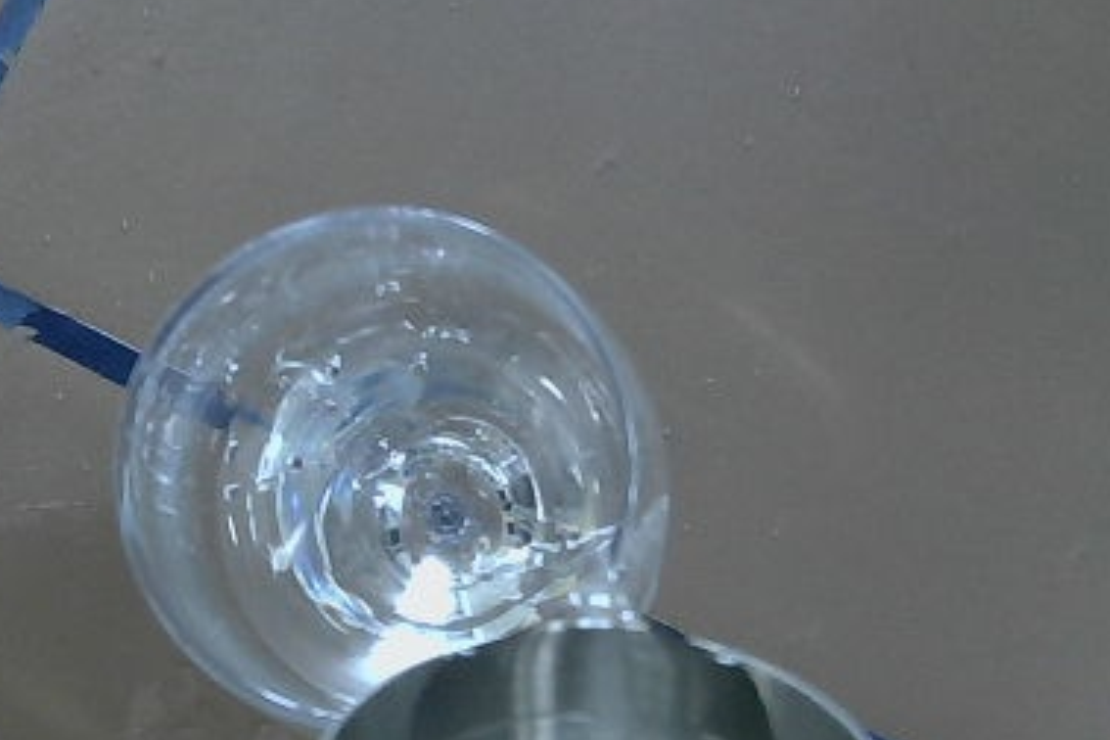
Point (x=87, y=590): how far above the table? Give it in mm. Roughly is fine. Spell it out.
zero millimetres
